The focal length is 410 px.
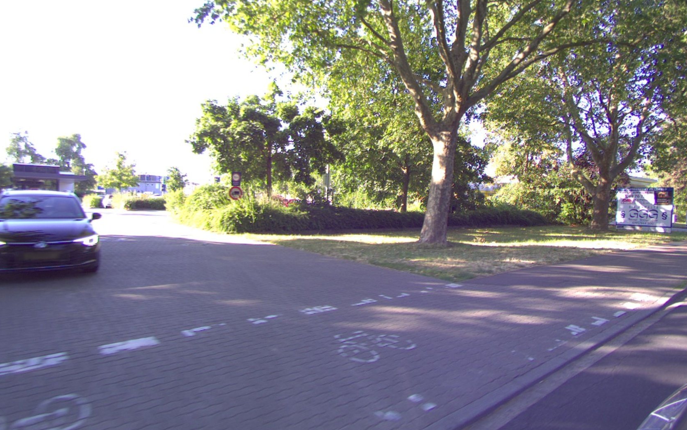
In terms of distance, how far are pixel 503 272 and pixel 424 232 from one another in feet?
18.5

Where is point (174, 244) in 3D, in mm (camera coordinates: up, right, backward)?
(-823, -4934, -11857)

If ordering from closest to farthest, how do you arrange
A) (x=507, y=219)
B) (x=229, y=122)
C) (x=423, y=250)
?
(x=423, y=250) → (x=229, y=122) → (x=507, y=219)

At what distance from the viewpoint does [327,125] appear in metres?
19.5

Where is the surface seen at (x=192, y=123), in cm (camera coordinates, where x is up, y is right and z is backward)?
(394, -682, -1827)

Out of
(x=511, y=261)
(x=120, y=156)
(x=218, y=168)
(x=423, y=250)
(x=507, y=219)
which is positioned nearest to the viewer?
(x=511, y=261)

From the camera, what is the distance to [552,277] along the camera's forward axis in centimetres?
864

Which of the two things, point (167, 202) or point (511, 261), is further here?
point (167, 202)

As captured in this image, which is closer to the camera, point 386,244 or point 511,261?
point 511,261

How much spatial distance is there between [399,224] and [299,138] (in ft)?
23.4

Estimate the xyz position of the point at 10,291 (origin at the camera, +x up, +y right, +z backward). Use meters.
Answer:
(-1.07, -4.84, -5.88)

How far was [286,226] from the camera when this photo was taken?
59.6 feet

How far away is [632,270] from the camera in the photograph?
9853 millimetres

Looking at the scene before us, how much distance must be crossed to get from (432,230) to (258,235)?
6.25 meters

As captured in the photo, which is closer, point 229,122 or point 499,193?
point 229,122

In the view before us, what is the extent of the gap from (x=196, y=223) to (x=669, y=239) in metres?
22.3

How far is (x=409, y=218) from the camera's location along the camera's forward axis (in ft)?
76.2

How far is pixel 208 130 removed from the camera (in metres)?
17.1

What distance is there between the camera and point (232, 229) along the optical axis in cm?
1665

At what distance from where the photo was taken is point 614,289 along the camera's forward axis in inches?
298

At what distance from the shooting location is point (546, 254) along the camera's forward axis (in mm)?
11880

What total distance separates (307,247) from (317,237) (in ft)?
10.7

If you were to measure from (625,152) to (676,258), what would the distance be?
2276 centimetres
